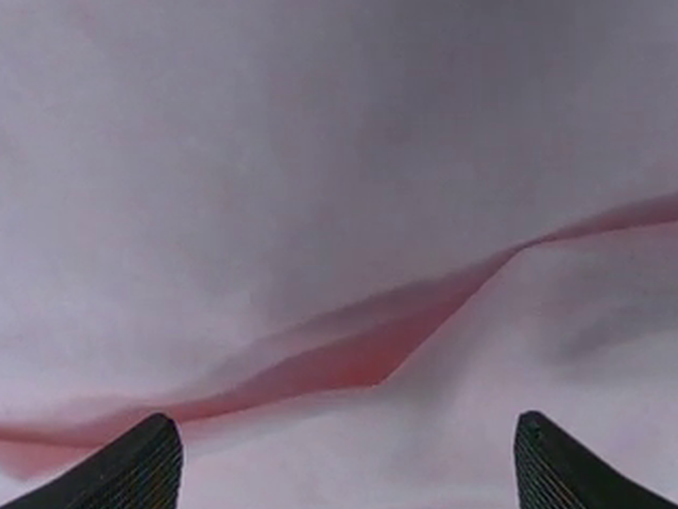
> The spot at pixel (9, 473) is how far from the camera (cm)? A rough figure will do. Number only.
23
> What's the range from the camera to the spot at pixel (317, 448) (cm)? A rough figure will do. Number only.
19
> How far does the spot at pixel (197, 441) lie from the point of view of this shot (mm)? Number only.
202
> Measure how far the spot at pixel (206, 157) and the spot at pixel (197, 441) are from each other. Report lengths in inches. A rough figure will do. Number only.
3
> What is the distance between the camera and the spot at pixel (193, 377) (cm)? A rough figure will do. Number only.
19
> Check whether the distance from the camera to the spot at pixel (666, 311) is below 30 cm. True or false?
true
